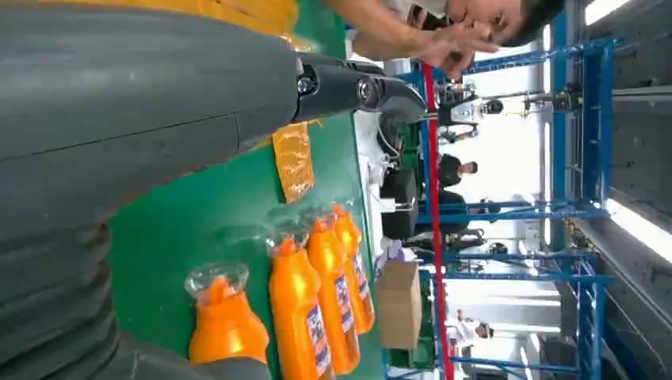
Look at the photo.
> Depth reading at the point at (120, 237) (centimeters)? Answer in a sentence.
The range from the camera to the point at (120, 237) is 28.7 centimetres.
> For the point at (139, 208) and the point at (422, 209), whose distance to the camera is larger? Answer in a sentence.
Of the point at (139, 208) and the point at (422, 209), the one sitting further away is the point at (422, 209).
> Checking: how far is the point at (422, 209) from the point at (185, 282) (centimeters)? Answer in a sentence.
The direct distance between the point at (422, 209) and the point at (185, 282) works out to 284.2 centimetres.
